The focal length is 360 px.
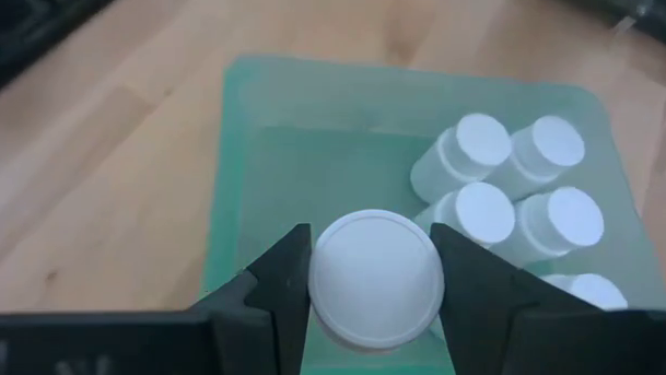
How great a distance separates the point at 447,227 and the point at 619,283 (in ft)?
0.625

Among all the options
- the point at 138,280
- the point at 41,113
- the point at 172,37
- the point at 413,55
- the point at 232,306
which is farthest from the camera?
the point at 413,55

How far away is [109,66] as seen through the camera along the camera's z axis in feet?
0.889

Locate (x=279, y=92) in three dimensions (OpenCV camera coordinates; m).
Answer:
(-0.036, -0.063, 0.238)

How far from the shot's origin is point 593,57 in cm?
36.8

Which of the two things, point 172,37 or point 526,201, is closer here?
point 526,201

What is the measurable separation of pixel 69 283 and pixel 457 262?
0.233m

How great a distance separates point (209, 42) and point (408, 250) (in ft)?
0.887

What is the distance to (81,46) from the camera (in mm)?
273

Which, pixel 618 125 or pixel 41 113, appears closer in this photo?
pixel 41 113

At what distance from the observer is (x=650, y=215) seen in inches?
12.05

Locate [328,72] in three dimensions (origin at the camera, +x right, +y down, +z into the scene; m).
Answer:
(-0.003, -0.072, 0.224)

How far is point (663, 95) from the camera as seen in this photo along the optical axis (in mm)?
363

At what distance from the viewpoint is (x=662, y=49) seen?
0.389m

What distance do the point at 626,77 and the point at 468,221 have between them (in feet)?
1.021

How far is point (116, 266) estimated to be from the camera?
0.724 ft

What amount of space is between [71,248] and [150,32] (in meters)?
0.179

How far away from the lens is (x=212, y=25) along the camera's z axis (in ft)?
0.987

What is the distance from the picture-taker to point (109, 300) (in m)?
0.213

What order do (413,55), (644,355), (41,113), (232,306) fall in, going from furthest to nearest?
(413,55) > (41,113) > (232,306) > (644,355)

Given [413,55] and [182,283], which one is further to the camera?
[413,55]

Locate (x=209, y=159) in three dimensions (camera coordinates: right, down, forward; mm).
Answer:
(-89, -20, 257)

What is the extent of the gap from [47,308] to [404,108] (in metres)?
0.261
